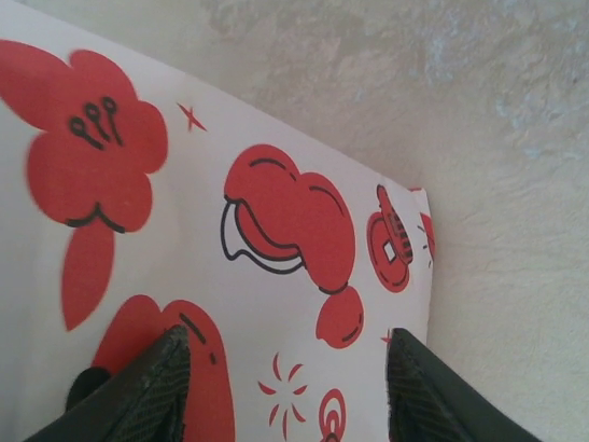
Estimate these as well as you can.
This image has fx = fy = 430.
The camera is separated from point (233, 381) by 4.5 inches.
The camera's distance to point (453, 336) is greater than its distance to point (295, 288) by 3.7 inches.
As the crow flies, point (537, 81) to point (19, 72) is 9.1 inches.
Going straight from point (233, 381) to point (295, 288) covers 1.4 inches.
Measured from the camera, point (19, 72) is 3.1 inches away.
